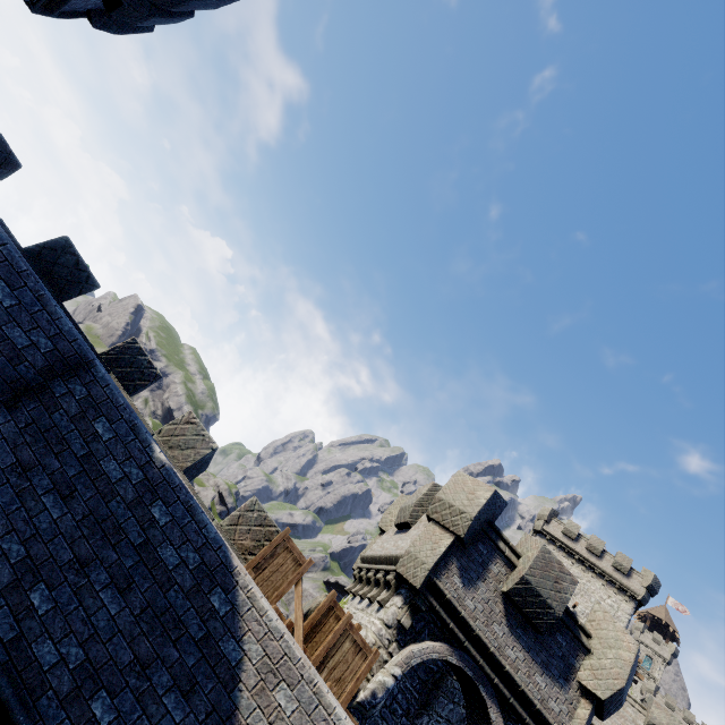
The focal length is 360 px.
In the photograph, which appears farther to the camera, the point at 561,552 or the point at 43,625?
the point at 561,552

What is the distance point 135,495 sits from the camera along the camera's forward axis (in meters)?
5.25

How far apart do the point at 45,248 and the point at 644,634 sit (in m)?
107

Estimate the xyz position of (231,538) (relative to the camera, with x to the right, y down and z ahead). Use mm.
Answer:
(-3251, 4377, 9008)

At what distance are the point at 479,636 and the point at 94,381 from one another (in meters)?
10.5

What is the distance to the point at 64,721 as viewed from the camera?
4.09 metres

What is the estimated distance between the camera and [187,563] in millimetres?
5051

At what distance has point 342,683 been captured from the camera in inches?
314

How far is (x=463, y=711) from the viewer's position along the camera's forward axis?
1056cm

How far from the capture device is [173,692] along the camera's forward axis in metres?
4.43

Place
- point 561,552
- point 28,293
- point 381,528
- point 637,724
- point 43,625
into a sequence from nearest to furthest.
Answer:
point 43,625 → point 28,293 → point 381,528 → point 637,724 → point 561,552

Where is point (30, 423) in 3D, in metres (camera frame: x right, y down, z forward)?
(-4.88, 0.89, 5.32)

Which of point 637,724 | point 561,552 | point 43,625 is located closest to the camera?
point 43,625

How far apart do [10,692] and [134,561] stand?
1566mm

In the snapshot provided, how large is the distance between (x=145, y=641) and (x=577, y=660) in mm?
10904

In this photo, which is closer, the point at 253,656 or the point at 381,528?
the point at 253,656

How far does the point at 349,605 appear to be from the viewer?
12.2 m

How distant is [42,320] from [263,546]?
22.4ft

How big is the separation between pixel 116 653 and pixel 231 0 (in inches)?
491

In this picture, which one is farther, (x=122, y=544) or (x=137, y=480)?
(x=137, y=480)

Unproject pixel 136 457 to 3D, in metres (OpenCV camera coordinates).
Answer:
(-3.42, 1.43, 5.48)

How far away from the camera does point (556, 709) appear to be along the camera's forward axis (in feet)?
29.8

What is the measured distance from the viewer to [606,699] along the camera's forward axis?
905 cm
